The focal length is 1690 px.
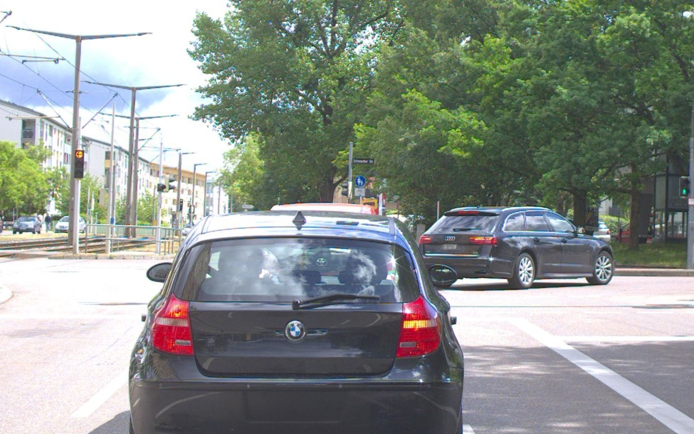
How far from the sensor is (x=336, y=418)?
7.93 metres

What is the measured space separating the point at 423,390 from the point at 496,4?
5827 cm

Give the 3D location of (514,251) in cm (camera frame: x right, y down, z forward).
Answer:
(285, 58, 2876)

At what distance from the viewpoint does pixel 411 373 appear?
312 inches

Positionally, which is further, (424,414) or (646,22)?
(646,22)

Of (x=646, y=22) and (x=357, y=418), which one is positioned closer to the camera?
(x=357, y=418)

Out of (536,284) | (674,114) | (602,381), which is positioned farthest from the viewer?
(674,114)

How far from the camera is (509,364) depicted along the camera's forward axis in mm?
15554

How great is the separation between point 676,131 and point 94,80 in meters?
35.7

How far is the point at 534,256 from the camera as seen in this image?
29009 mm

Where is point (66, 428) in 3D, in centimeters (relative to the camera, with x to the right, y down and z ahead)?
(-183, 137, 1108)

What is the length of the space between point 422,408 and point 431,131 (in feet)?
178

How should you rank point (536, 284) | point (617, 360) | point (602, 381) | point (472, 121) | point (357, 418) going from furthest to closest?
point (472, 121) > point (536, 284) > point (617, 360) > point (602, 381) > point (357, 418)

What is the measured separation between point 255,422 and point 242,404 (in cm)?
15

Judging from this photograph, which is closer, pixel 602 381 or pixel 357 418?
pixel 357 418

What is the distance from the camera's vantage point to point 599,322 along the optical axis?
2095 cm

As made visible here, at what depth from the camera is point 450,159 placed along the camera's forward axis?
63.4 m

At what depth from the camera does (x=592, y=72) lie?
2034 inches

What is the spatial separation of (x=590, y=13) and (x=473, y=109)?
6.67m

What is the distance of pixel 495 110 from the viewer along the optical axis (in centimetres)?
6417

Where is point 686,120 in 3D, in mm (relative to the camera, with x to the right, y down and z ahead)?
(10440, -2942, 51820)

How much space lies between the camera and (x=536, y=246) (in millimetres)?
29245

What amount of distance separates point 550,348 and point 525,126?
4174 cm
